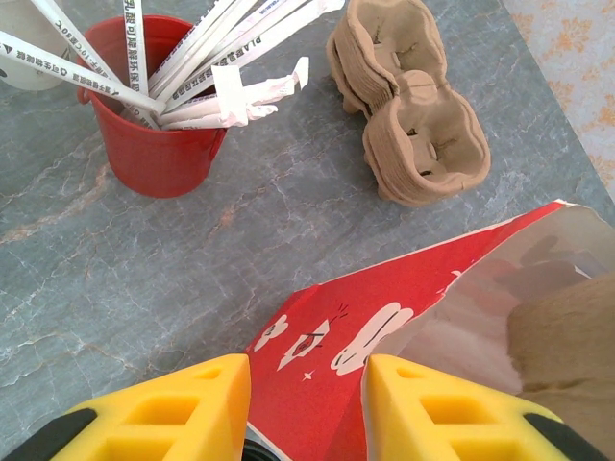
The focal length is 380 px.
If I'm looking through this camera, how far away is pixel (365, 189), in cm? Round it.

Approx. 42 cm.

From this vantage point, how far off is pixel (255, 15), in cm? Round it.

Approx. 23 cm.

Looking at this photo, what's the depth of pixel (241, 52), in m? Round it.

Approx. 0.25 m.

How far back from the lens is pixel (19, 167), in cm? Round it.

Approx. 31 cm.

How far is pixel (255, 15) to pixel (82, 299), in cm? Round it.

Approx. 24 cm.

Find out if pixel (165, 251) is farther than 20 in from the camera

No.

